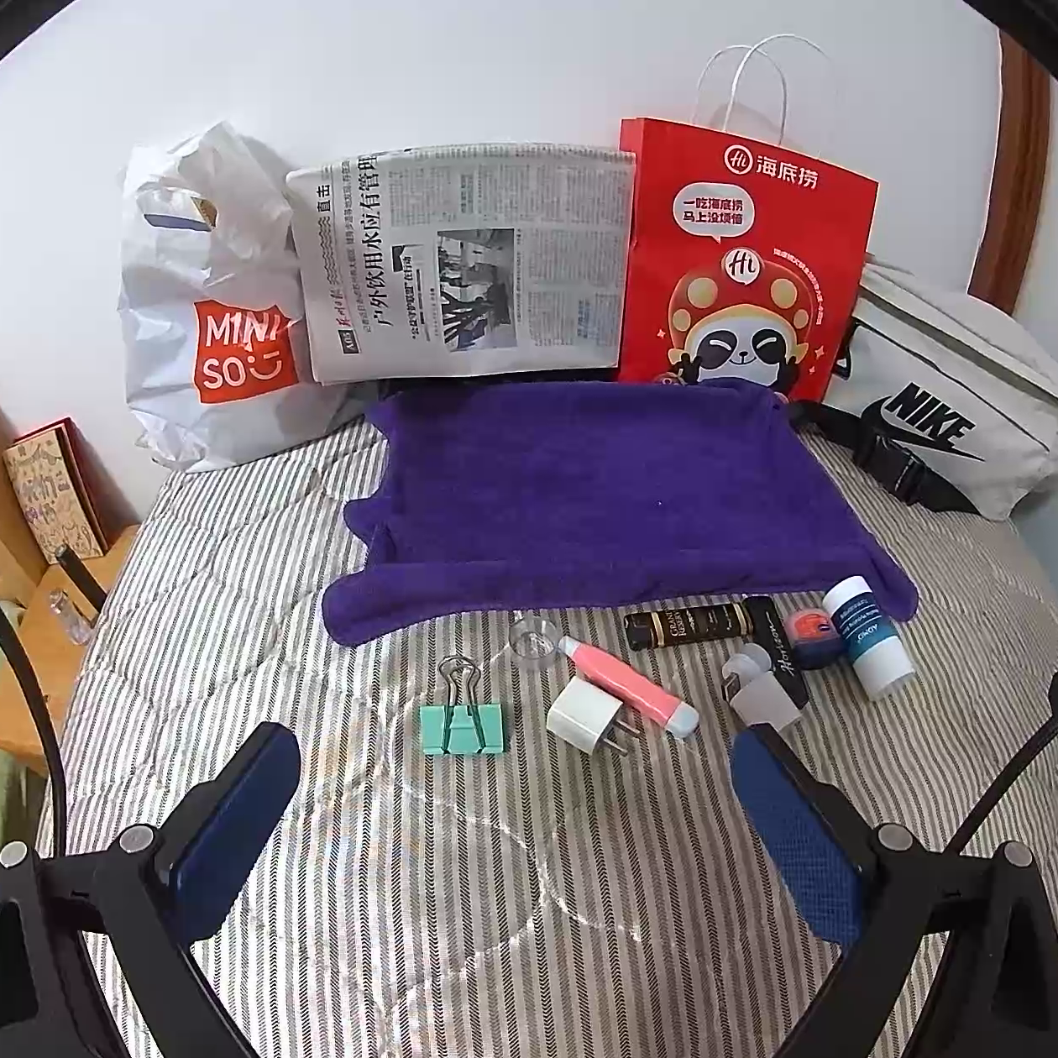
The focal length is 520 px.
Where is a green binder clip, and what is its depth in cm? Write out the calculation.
Pixel: (463, 725)
Opposite edges: (424, 706), (495, 703)
Span in pixels = √((495 - 424)² + (706 - 703)²) = 71 px
True span ≈ 3.7 cm
Depth = focal length × true span / span in pixels = 520 × 3.7 / 71 = 27.1 cm
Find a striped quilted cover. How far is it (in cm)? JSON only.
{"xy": [532, 915], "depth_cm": 19.7}
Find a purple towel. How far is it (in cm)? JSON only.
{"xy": [518, 494], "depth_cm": 37.3}
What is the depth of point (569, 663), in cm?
28.8
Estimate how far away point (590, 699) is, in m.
0.246
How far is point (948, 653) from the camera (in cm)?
27.7
